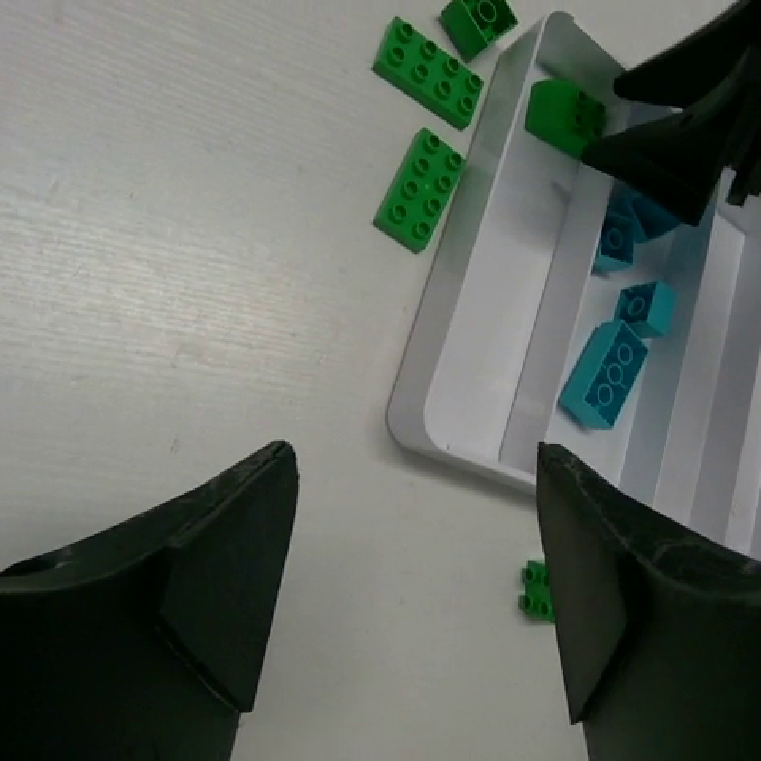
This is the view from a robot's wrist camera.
Q1. If this photo were cut into a left photo and a right photo, which one, right or left, would the cyan lego near (x=612, y=360) mostly fit into?
A1. right

Q2. Were the cyan lego near (x=612, y=360) and the green lego near (x=411, y=62) swapped, would the camera then see the cyan lego near (x=612, y=360) to the right or left of the green lego near (x=411, y=62)?
A2. left

Q3. If the two vertical halves of the frame changed places, would the small dark green single-stud brick near (x=566, y=118) be found to the right of the centre line?
A3. no

Q4. For someone standing across from the camera and looking straight back at it, is the small dark green single-stud brick near (x=566, y=118) to the right or left of the green lego near (x=411, y=62)?
A4. left

